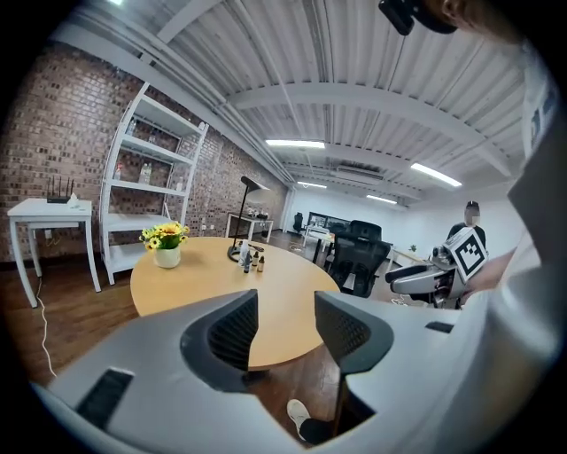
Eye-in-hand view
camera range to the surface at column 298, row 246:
465.4 cm
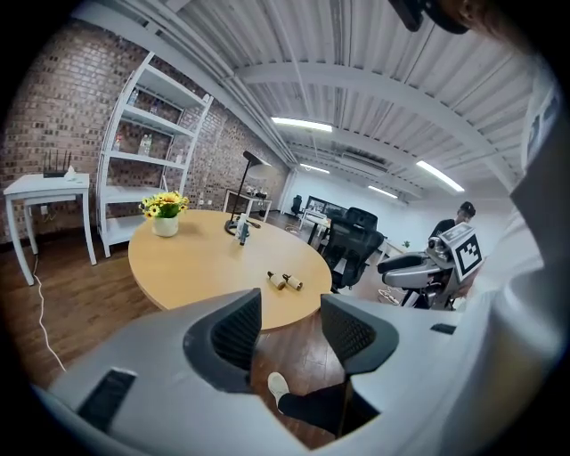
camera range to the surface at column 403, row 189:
385.2 cm
